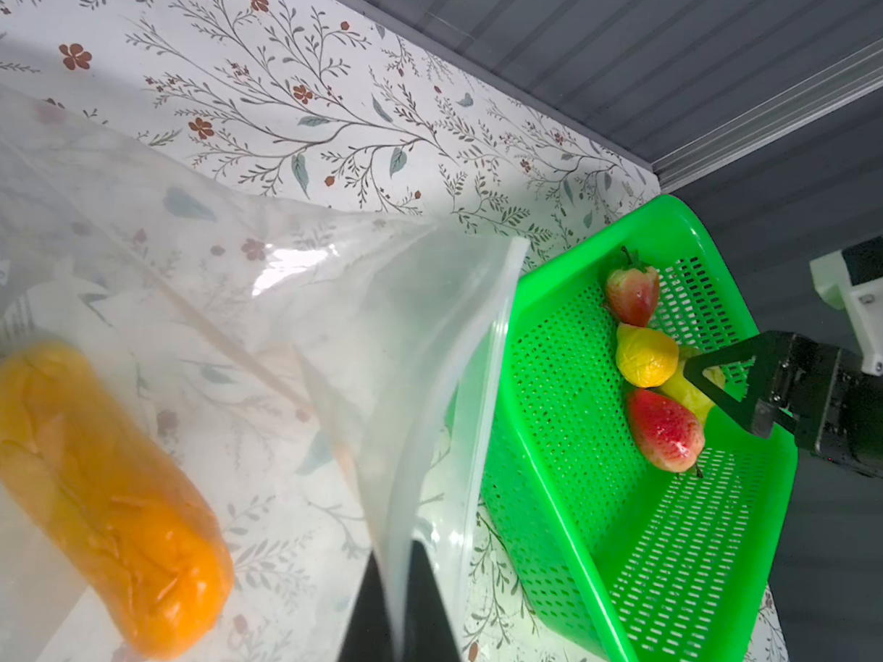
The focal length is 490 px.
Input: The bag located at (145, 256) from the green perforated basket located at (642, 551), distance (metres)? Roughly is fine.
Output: 0.43
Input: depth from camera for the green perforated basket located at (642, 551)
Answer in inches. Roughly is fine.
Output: 16
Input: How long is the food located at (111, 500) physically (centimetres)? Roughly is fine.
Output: 12
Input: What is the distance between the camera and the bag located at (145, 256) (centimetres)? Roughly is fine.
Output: 26
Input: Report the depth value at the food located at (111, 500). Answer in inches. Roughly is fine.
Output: 6
